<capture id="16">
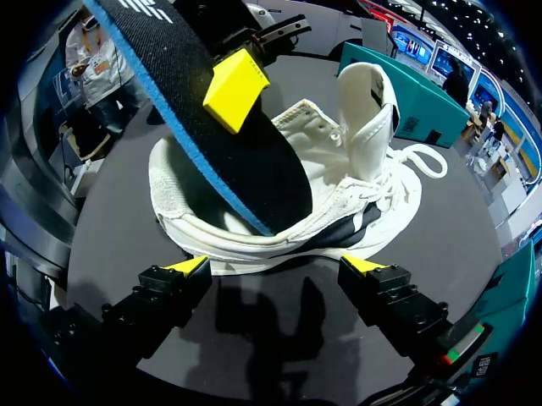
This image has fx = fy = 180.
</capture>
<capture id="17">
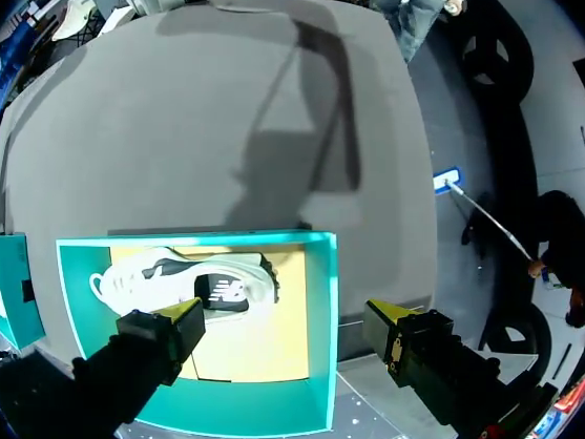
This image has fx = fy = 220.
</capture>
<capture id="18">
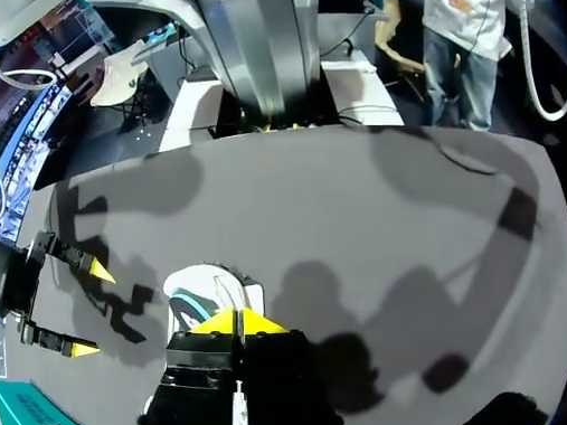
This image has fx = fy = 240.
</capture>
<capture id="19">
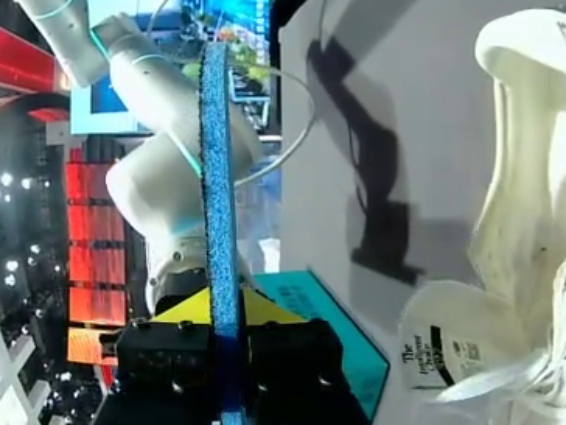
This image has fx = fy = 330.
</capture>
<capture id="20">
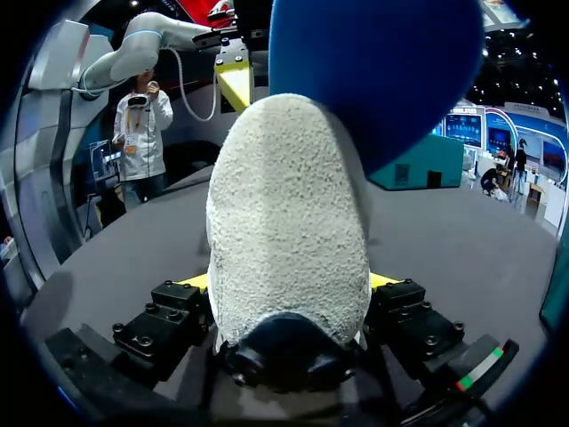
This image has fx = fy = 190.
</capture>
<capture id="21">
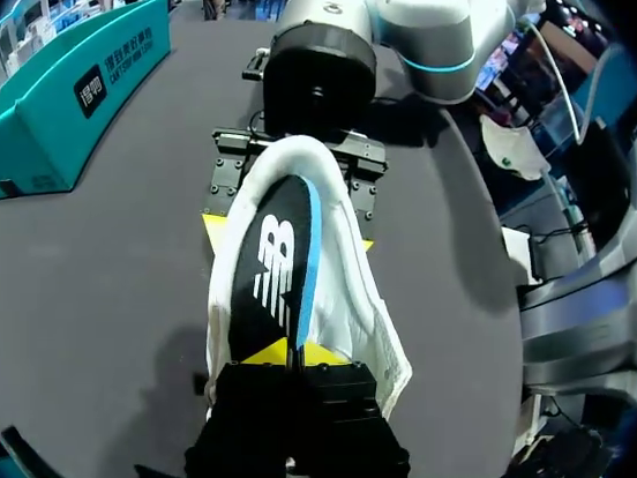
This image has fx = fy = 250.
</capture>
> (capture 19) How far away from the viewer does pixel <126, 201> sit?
310 millimetres.
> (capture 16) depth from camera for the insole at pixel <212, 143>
63 millimetres.
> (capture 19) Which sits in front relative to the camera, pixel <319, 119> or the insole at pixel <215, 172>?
The insole at pixel <215, 172>.
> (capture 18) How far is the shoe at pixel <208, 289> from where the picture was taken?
193 millimetres.
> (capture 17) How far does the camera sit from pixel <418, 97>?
1284 millimetres.
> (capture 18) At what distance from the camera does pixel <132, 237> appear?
347 millimetres.
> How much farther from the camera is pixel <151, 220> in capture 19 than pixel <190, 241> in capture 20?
100 millimetres.
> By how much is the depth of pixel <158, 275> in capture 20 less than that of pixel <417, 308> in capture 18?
97 millimetres.
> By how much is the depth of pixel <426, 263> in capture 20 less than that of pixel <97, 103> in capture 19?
1740 millimetres.
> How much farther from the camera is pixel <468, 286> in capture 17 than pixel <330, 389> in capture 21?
1251 millimetres.
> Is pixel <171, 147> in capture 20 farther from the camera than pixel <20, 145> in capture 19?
No.
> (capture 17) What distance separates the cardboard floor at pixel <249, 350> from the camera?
333 millimetres.
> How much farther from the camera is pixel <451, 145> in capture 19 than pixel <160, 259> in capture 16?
138 millimetres.
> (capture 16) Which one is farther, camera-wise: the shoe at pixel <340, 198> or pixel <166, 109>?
The shoe at pixel <340, 198>.
